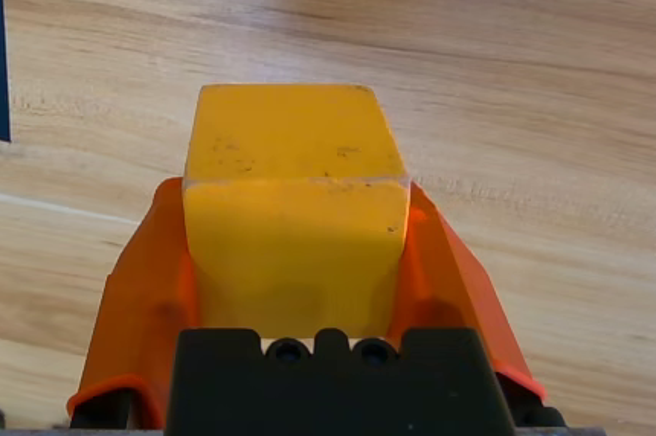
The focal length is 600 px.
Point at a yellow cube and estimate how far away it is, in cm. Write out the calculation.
Location: (296, 189)
Edges: (185, 210), (406, 210)
Size in pixels = 406 - 185 = 221 px
True size ≈ 4.2 cm
Depth = focal length * true size / size in pixels = 600 * 4.2 / 221 = 11.4 cm
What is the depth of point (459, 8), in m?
0.20
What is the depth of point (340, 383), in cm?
7.5
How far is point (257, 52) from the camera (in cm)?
22.1
